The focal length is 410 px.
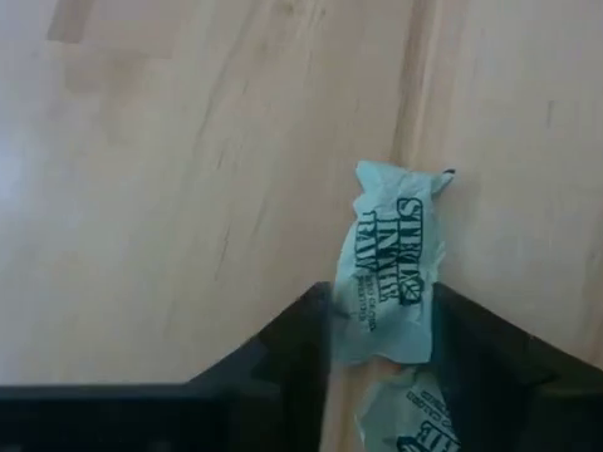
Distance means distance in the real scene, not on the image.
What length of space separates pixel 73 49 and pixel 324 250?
10.0 centimetres

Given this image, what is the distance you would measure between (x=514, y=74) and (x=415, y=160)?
37 millimetres

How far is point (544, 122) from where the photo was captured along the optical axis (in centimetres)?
10.4

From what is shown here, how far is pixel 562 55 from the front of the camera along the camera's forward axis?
0.11 metres

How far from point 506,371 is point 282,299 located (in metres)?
0.06

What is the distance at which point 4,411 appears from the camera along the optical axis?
0.04 meters

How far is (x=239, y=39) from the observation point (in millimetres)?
123

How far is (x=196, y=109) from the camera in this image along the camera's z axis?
0.400ft

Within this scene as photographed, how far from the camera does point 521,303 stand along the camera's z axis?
9.6cm

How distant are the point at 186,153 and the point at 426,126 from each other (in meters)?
0.07

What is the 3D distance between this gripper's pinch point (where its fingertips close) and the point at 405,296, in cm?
1.5

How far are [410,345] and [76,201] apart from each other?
0.10 m

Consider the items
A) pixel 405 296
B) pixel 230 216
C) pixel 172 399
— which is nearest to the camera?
pixel 172 399

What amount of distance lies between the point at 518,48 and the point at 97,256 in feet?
0.43

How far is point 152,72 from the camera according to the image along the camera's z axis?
0.414 ft

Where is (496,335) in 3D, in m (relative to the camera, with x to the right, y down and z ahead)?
(0.035, 0.020, 0.070)

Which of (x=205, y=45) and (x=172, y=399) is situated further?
(x=205, y=45)

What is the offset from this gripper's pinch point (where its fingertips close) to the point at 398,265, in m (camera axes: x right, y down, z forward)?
(0.002, -0.011, -0.013)

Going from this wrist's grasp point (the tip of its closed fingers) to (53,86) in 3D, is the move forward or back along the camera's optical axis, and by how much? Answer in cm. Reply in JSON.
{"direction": "forward", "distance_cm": 2.3}

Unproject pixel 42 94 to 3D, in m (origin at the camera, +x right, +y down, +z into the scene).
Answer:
(-0.078, -0.040, 0.131)

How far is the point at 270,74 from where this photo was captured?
12.0 cm

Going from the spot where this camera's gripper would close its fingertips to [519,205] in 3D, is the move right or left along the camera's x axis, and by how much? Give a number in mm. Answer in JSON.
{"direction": "right", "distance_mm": 36}

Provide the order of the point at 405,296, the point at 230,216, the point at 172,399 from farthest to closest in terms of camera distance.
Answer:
1. the point at 230,216
2. the point at 405,296
3. the point at 172,399

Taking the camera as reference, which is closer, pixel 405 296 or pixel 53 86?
pixel 405 296

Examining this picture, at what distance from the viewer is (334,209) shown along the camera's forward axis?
0.11 m

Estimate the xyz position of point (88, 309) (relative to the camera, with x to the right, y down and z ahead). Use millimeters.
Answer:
(-58, 23, 118)
